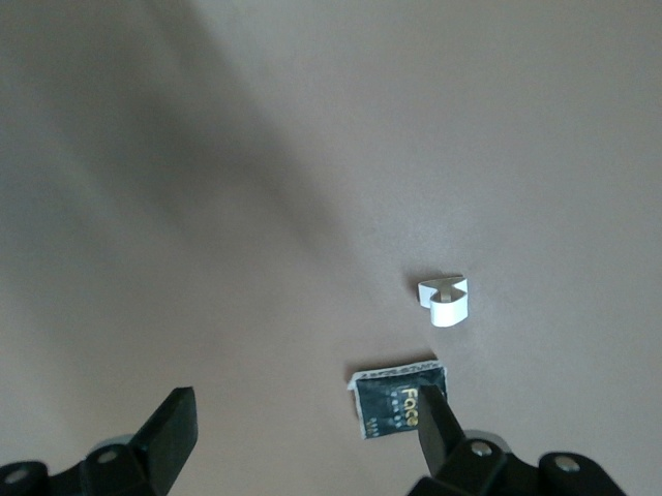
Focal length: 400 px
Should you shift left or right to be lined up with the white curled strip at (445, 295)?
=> Right
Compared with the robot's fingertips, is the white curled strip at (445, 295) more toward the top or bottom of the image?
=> Top
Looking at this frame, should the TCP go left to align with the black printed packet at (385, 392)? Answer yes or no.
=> No
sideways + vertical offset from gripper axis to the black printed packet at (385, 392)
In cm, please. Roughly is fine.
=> 5 cm right, then 7 cm down
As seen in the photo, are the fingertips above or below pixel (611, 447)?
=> Above
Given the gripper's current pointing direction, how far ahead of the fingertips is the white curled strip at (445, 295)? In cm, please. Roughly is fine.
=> 14 cm
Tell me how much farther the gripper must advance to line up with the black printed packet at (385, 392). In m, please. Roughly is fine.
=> 0.15 m
